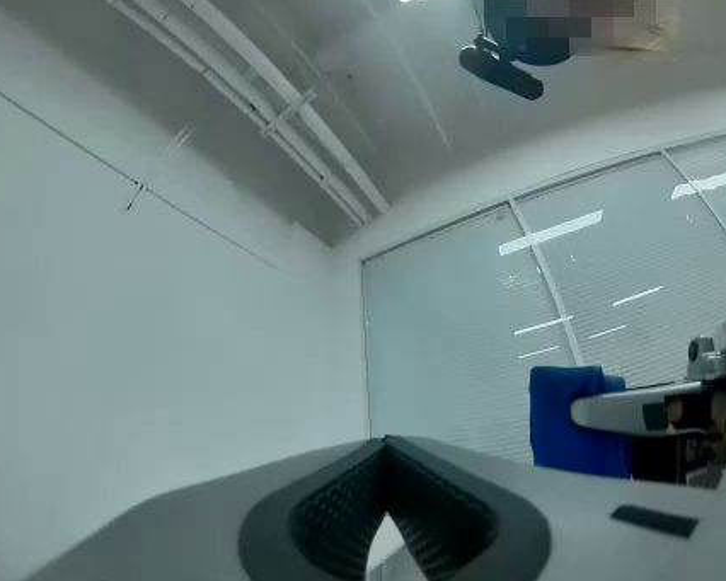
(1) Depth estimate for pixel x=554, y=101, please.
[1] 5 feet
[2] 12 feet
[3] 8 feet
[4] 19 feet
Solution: [1]
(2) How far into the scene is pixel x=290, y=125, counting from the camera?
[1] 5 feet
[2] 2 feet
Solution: [1]
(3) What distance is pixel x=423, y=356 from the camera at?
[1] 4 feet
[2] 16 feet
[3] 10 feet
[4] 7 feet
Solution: [1]
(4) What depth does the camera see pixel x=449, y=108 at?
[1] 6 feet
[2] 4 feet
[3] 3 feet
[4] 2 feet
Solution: [1]
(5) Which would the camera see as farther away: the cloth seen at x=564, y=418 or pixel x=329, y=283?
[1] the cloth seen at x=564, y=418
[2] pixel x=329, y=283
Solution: [2]
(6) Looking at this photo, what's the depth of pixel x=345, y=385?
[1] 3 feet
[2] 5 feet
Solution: [2]
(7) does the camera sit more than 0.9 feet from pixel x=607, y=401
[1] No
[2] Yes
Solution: [1]
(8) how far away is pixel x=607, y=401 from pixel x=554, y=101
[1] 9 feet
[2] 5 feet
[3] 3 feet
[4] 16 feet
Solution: [1]
